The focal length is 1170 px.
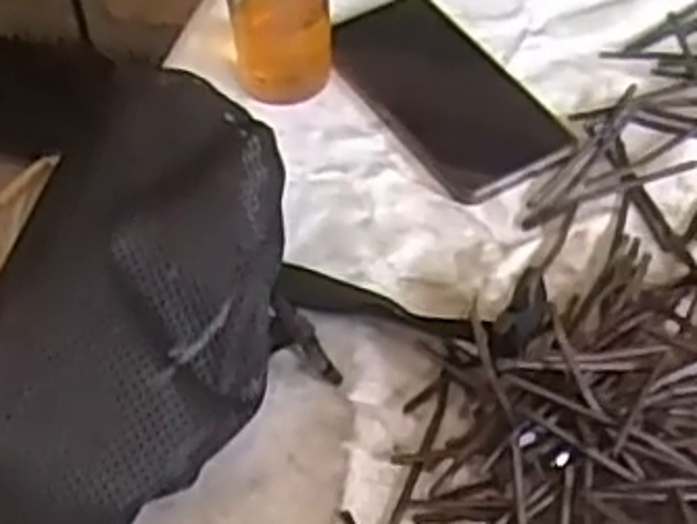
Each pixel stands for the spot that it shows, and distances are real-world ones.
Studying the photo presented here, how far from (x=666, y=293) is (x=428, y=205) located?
0.433 feet

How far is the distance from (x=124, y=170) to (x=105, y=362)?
81 millimetres

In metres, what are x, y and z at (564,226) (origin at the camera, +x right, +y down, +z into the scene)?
(0.111, -0.018, 0.605)

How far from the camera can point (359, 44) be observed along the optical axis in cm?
71.6

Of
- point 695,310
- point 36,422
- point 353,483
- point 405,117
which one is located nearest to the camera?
point 36,422

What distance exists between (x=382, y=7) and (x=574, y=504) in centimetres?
37.0

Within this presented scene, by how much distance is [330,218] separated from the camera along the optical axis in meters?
0.61

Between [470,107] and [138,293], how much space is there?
0.859 ft

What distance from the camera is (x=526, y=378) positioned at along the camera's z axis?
0.51m

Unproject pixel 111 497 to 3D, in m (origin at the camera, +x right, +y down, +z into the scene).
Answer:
(-0.093, 0.093, 0.455)

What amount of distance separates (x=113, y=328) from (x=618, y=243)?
0.27 metres

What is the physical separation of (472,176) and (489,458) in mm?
187

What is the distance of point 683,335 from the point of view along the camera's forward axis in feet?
1.80

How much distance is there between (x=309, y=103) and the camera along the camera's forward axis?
2.246 feet

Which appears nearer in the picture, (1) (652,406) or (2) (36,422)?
(2) (36,422)

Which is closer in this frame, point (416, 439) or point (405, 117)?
point (416, 439)

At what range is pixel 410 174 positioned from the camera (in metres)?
0.64

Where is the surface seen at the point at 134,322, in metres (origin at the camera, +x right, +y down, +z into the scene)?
(-0.088, 0.025, 0.478)

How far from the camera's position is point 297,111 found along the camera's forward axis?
68.0 centimetres

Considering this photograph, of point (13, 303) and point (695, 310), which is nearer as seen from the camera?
point (13, 303)

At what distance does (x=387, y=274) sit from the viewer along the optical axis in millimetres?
587

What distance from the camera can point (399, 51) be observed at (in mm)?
708

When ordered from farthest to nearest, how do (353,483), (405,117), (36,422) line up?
1. (405,117)
2. (353,483)
3. (36,422)
